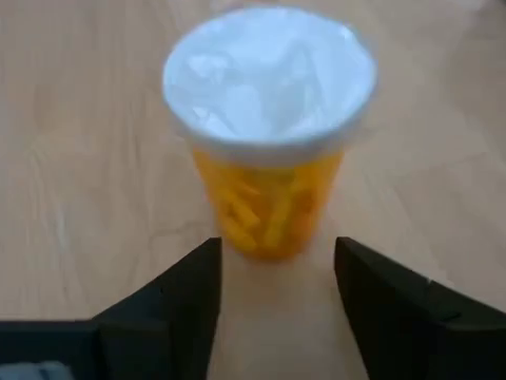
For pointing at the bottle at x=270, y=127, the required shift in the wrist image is up.
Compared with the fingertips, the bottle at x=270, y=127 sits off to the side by 0.5 centimetres left.
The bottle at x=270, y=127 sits 6.9 centimetres from the camera.
